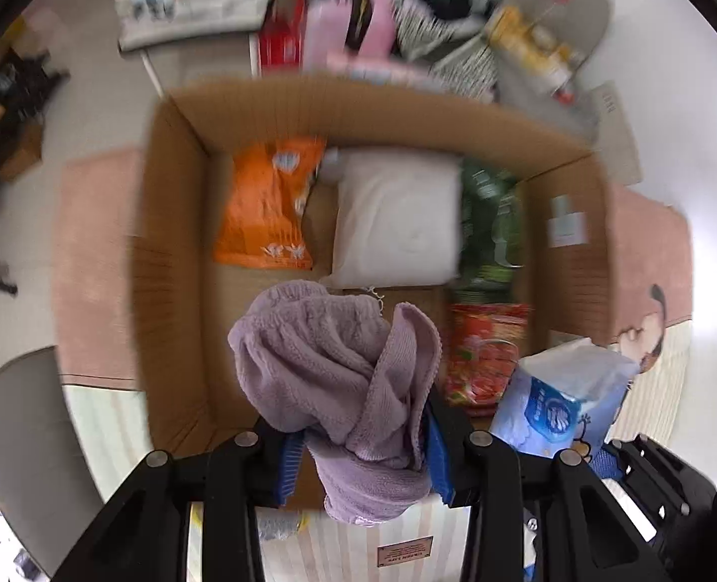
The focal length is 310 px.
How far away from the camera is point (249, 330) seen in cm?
8.4

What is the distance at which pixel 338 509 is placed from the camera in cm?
9.4

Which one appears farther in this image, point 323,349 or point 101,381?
point 101,381

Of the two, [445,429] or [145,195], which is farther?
[145,195]

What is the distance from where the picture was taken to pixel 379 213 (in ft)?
0.67

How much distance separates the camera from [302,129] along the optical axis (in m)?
0.20

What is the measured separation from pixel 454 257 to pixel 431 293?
0.169 feet

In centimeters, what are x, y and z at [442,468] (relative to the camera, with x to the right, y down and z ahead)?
(2.2, 4.6, 6.9)

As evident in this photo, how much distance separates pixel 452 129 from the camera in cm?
19.7

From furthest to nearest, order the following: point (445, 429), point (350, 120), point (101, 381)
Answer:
point (101, 381)
point (350, 120)
point (445, 429)

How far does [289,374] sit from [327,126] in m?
0.18

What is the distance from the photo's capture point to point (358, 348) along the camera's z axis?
0.09m

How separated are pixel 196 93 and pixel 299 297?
0.14m

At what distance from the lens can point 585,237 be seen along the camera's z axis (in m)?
0.21

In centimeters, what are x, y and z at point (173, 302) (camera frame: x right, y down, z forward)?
(-12.7, 0.7, 18.4)

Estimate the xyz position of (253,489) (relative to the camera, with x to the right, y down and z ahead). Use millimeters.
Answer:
(-26, 49, 62)

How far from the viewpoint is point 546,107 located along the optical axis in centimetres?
64.6

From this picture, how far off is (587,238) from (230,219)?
286 mm

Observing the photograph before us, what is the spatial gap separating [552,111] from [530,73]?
141 millimetres

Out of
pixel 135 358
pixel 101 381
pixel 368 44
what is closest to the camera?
pixel 135 358

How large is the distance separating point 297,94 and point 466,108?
109 millimetres

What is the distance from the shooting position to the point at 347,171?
0.21 m

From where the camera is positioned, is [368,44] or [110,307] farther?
[368,44]
